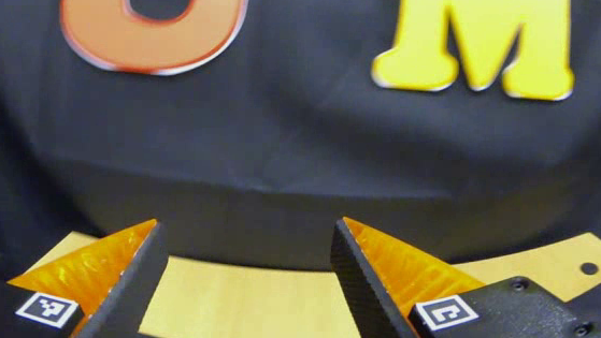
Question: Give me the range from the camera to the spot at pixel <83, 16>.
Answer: 36.1 cm

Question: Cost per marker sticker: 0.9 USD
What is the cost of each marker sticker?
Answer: 0.9 USD

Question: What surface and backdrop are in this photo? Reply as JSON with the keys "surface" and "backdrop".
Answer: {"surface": "pale yellow, wood-like surface", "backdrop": "black cloth with large colored letters"}

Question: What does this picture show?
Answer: A robot gripper's two open fingers with orange pads reach over a pale yellow surface toward a black cloth that has large orange and yellow letters on it.

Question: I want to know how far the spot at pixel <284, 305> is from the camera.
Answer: 50.1 cm

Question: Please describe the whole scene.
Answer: Two dark gripper fingers with orange pads and black-and-white square markers come in from the bottom of the view. Beyond them is a strip of pale yellow, wood-like surface, with nothing held between the fingers. A black cloth fills most of the background, with parts of an orange letter and a yellow letter visible along the top.

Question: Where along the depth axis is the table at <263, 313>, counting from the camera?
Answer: 47.4 cm

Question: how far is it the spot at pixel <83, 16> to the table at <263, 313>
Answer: 55.2 cm

